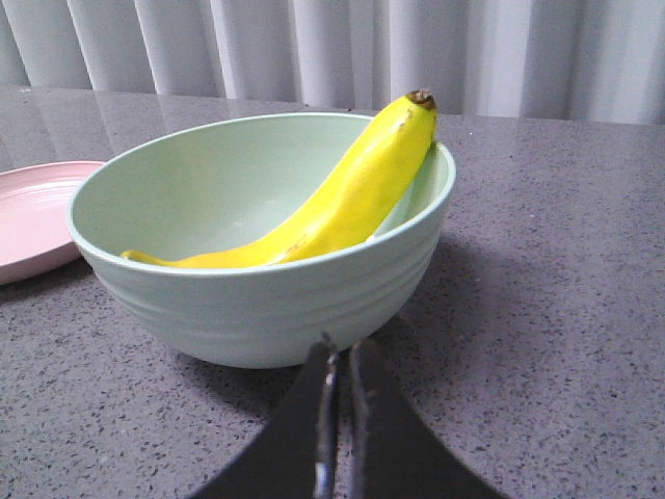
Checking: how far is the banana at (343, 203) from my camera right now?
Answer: 28.5 cm
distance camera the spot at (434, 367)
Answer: 26.9 cm
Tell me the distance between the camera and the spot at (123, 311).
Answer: 32.9 cm
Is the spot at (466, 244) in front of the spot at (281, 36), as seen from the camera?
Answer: yes
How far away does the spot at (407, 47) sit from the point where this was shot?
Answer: 63.5 cm
